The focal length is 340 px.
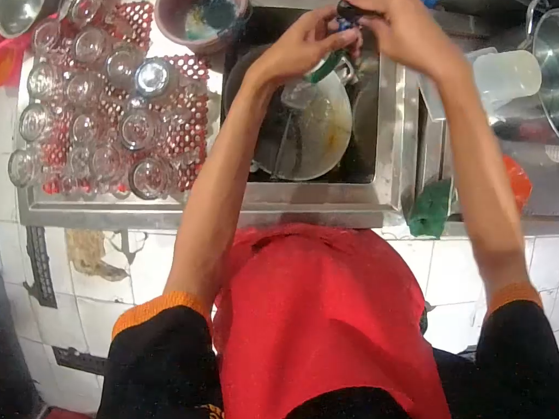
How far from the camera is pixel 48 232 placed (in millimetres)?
1534

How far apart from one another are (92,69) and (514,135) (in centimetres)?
96.9

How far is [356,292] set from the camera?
0.401m

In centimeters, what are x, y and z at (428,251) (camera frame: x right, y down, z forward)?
(79.3, 23.1, 166.6)

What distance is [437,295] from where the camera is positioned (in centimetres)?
171.5

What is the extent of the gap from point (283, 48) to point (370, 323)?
330 millimetres

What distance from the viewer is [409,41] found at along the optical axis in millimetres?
298

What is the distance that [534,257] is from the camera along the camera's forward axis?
177.1 centimetres

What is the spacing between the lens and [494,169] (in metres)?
0.318

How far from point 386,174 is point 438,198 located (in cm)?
13.4

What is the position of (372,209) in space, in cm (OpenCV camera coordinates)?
(21.0, 0.1, 74.4)

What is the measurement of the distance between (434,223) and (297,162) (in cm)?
43.4

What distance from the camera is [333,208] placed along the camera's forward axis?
73.4cm

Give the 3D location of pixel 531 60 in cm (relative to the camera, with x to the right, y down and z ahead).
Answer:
(41.8, -25.8, 40.9)

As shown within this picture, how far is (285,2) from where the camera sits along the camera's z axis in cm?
66.8

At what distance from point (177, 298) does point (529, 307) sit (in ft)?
1.312

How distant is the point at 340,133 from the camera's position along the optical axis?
921 millimetres
